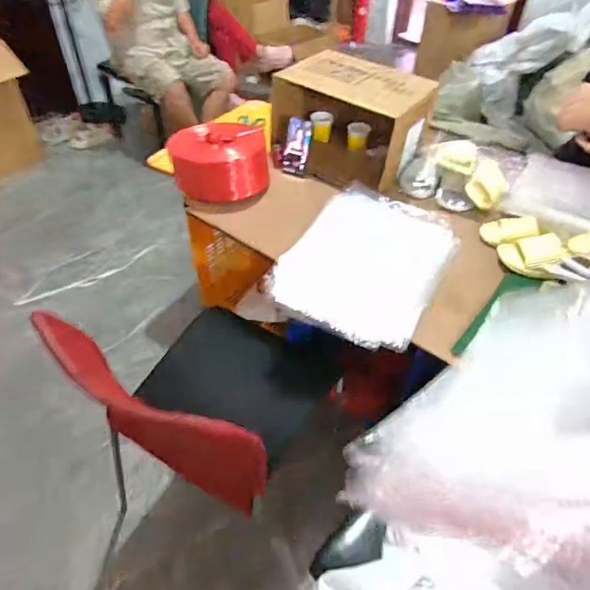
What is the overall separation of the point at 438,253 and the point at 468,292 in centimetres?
12.5

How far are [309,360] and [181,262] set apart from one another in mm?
1203

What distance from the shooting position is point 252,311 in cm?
202.4

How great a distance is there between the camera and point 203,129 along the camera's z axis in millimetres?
1358

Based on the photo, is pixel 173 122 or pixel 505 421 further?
pixel 173 122

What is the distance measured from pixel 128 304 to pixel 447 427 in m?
2.039

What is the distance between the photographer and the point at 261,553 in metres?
1.319

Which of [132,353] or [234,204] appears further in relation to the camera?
[132,353]

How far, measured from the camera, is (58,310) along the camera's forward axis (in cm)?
213.4

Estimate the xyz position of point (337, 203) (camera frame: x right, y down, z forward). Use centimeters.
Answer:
(11.2, -23.7, 121.2)

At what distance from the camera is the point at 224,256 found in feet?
6.233

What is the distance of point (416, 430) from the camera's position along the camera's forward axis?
0.594m

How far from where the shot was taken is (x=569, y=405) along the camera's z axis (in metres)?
0.520

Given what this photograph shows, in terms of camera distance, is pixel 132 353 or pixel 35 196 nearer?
pixel 132 353

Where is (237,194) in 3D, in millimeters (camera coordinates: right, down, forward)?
(-172, -299, 1386)

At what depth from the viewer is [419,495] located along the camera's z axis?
1.593ft

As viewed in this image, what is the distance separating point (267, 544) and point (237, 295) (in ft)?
3.306

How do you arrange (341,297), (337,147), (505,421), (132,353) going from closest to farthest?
(505,421), (341,297), (337,147), (132,353)

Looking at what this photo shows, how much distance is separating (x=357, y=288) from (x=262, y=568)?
837 mm

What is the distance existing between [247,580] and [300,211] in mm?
1072

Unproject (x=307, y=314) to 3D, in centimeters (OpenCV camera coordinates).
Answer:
(2.8, 4.4, 106.6)

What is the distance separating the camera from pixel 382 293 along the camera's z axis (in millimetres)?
1094

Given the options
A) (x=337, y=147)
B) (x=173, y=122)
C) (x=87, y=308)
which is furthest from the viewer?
(x=173, y=122)
